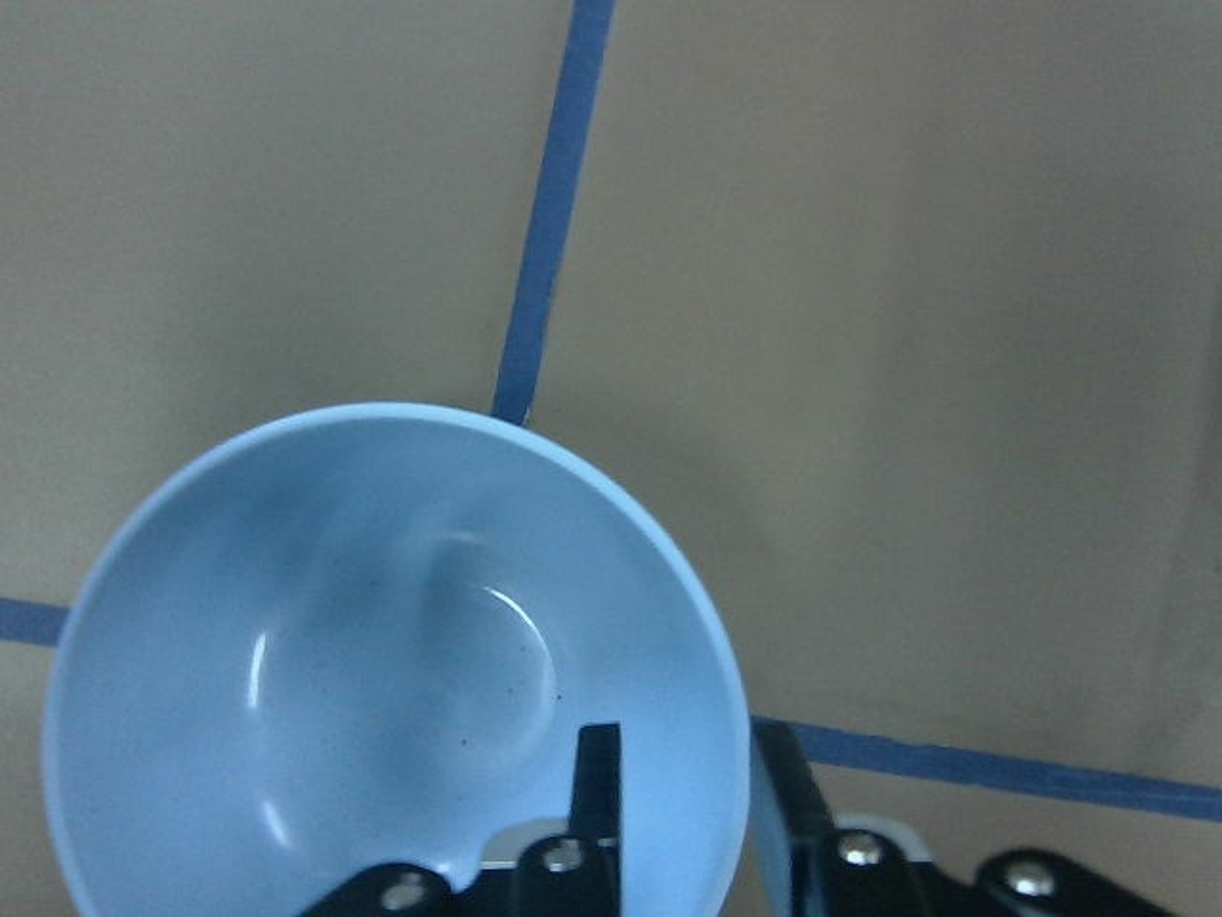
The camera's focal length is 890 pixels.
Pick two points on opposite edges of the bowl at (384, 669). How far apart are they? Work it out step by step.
Physical span ~ 12.7 cm
Edges: (54, 660), (734, 660)
Span in pixels = 734 - 54 = 680 px
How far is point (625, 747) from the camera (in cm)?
21.1
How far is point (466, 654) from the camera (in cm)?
21.5
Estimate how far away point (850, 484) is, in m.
0.239
